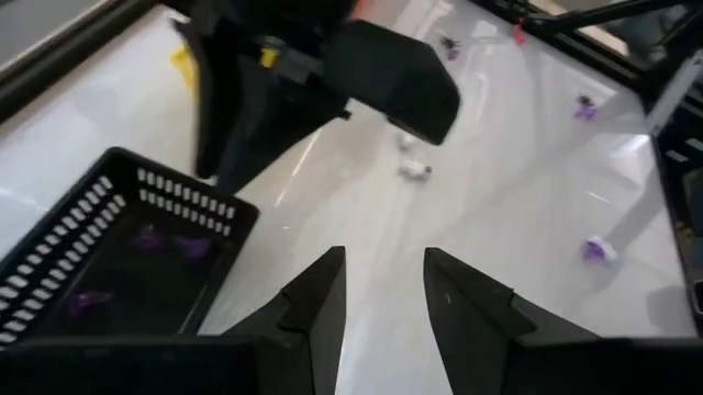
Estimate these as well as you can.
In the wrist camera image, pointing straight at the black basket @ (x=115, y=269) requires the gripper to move down.
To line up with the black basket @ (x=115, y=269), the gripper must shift left.
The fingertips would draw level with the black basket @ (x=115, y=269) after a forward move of 124 millimeters.
